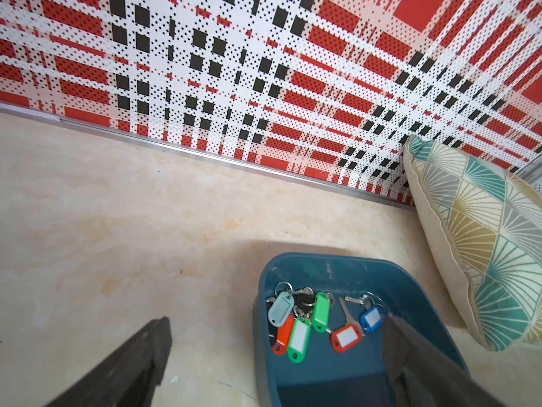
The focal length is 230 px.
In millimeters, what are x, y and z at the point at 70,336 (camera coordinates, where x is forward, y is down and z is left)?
(209, 112, 180)

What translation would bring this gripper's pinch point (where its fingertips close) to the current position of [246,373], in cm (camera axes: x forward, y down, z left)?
(14.3, 11.5, 2.7)

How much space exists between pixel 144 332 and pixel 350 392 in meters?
0.27

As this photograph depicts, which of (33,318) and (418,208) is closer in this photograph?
(33,318)

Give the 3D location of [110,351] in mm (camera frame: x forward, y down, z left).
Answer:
(212, 127, 147)

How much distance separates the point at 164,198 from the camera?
34.3cm

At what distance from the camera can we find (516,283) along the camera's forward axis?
30.9 centimetres

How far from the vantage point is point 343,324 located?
31.4cm

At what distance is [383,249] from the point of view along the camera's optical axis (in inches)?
17.89

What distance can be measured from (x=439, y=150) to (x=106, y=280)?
628mm

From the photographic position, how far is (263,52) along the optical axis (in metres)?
0.38

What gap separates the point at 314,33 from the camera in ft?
1.21

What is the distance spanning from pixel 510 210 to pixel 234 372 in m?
0.49

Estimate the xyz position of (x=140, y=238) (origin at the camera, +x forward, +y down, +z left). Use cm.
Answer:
(29.1, 4.1, 16.5)

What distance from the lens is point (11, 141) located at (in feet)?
1.02

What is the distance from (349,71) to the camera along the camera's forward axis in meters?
0.42

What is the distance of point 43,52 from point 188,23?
0.722 feet

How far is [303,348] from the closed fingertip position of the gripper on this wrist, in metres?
0.21

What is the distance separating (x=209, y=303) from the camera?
0.887ft

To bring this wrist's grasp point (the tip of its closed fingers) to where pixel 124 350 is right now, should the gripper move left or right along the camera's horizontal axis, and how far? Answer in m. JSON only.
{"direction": "left", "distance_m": 0.050}

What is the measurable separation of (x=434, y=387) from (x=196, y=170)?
40.1 cm

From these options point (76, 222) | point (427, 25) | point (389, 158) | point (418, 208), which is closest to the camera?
point (76, 222)

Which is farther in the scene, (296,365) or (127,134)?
(127,134)

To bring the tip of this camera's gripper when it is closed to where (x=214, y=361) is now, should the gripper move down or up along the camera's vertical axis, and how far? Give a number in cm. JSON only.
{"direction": "down", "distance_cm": 10.1}

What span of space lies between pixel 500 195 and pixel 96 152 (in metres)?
0.68

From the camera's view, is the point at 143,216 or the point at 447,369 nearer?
the point at 447,369

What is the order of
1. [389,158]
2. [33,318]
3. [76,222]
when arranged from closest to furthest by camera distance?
[33,318], [76,222], [389,158]
